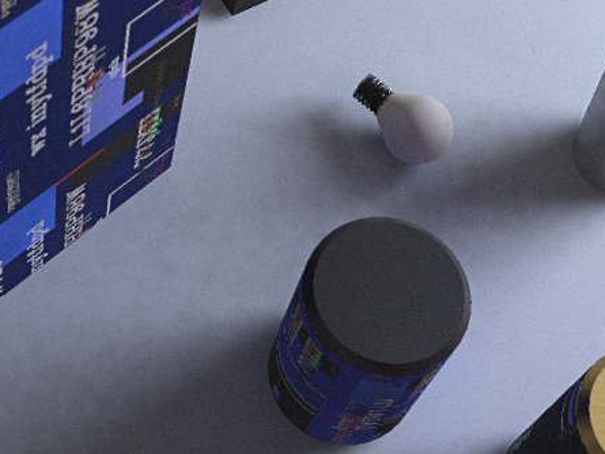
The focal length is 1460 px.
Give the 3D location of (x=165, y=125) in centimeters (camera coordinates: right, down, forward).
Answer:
(-6.7, -4.9, 70.3)

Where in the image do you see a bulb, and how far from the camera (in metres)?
[407,121], 0.755 metres

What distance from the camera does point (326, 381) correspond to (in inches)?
25.26

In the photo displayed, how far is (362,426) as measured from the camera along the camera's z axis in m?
0.679

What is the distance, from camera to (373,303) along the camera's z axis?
623mm

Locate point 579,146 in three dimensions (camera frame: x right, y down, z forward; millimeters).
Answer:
(147, -43, 787)

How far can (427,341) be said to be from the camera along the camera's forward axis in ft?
2.035

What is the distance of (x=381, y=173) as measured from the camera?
0.778 metres

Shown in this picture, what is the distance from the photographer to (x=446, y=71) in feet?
2.665

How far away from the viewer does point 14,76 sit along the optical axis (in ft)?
1.761

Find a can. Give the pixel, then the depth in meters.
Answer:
(367, 329), 0.618 meters

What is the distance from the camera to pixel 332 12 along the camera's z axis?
816 mm
